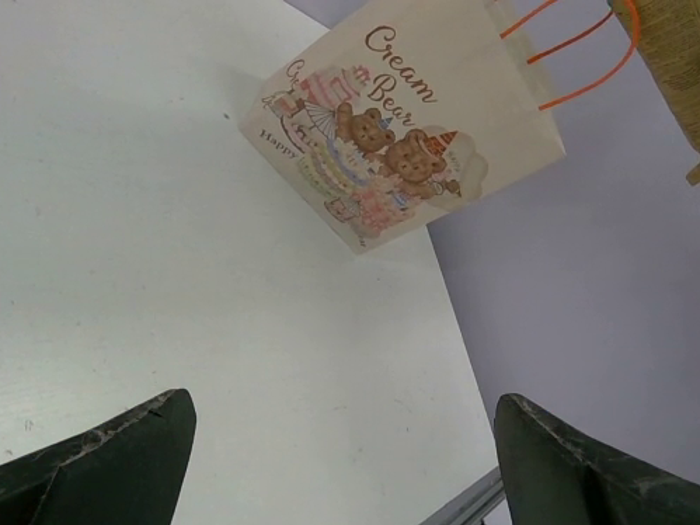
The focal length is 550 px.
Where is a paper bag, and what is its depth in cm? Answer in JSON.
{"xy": [404, 118], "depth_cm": 53.9}
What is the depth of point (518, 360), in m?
0.883
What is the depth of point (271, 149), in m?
0.598
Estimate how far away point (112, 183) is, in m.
0.440
